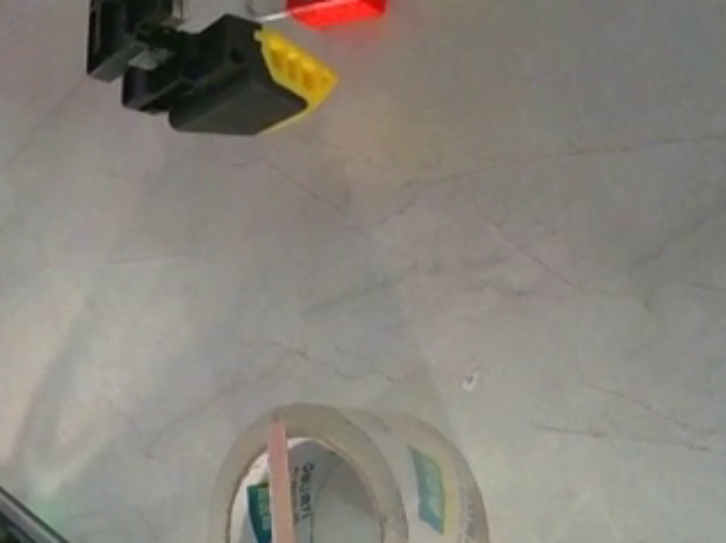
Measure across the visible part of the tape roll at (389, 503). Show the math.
Actual size ≈ 10.7 cm
Opposite edges: (215, 498), (488, 541)
Apparent size = sqrt((488 - 215)^2 + (541 - 498)^2) = 276 px
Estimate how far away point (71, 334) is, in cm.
54.4
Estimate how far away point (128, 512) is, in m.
0.479
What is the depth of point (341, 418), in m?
0.321
